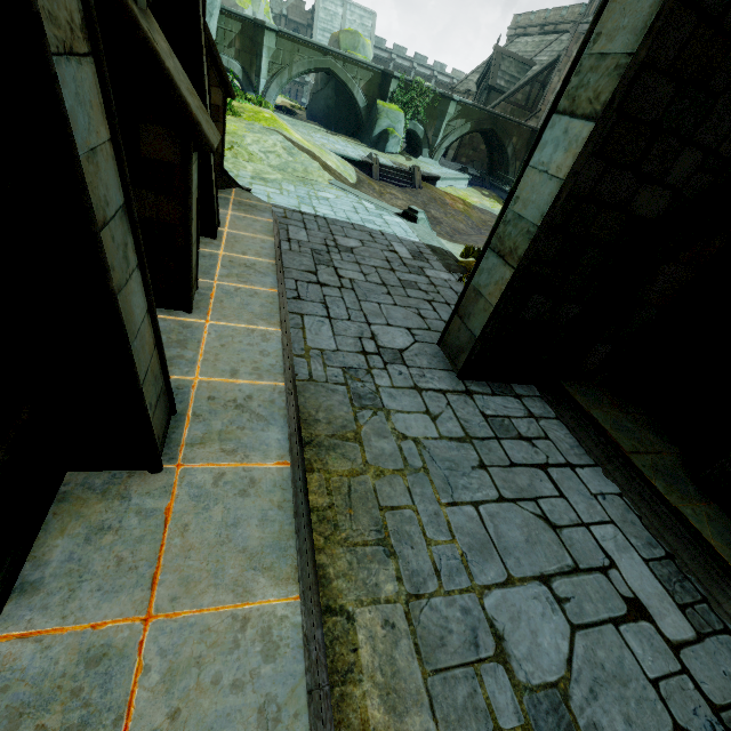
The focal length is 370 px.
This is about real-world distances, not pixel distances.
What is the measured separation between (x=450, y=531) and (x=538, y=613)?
968 mm

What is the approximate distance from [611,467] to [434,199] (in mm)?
21607

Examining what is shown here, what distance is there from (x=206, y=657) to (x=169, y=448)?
1618 mm

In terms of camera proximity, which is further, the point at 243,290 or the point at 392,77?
the point at 392,77

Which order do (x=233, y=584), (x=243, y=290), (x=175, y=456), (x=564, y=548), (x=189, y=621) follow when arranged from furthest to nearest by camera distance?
(x=243, y=290), (x=564, y=548), (x=175, y=456), (x=233, y=584), (x=189, y=621)

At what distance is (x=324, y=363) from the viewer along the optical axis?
523cm

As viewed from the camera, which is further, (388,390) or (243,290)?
(243,290)

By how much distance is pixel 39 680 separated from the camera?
1.92 meters

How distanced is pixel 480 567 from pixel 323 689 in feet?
5.65

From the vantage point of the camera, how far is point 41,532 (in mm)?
2438

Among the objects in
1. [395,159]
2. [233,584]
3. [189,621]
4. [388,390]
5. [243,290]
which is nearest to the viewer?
[189,621]

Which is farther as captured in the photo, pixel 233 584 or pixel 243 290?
pixel 243 290

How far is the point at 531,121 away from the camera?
3550 centimetres

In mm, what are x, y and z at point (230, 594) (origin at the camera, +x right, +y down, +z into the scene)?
(-912, 1543, 2463)

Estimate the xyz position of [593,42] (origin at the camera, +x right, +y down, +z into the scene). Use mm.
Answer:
(2523, -3573, 4047)

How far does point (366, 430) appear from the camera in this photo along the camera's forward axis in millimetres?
4434

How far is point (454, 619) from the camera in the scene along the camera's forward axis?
3012mm

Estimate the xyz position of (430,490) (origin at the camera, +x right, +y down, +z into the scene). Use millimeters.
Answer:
(705, 1367, 3994)

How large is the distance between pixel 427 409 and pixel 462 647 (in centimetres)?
273

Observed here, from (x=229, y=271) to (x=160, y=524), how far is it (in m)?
4.32

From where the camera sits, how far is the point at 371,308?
701cm

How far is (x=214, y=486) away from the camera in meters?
3.03

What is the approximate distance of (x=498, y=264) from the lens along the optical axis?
17.2ft
